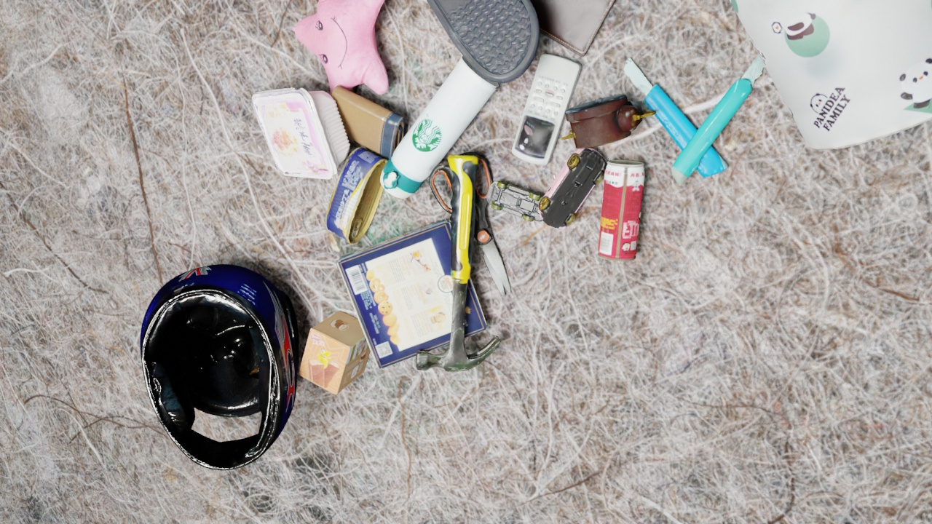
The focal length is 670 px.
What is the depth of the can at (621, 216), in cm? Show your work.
Opposite edges: (625, 160), (617, 259)
Real size across the view: about 13.6 cm
Size in the image = sqrt((625 - 617)^2 + (259 - 160)^2) = 99 px
Depth = focal length * real size / size in the image = 670 * 13.6 / 99 = 92.0 cm
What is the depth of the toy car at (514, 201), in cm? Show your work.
Opposite edges: (488, 194), (540, 212)
Real size across the view: about 8.1 cm
Size in the image = sqrt((540 - 488)^2 + (212 - 194)^2) = 55 px
Depth = focal length * real size / size in the image = 670 * 8.1 / 55 = 98.7 cm
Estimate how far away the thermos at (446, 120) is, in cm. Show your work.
Opposite edges: (478, 74), (388, 193)
Real size across the view: about 21.7 cm
Size in the image = sqrt((478 - 388)^2 + (193 - 74)^2) = 149 px
Depth = focal length * real size / size in the image = 670 * 21.7 / 149 = 97.6 cm
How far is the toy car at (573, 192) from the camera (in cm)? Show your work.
Opposite edges: (598, 150), (546, 224)
Real size across the view: about 12.6 cm
Size in the image = sqrt((598 - 546)^2 + (224 - 150)^2) = 90 px
Depth = focal length * real size / size in the image = 670 * 12.6 / 90 = 93.8 cm
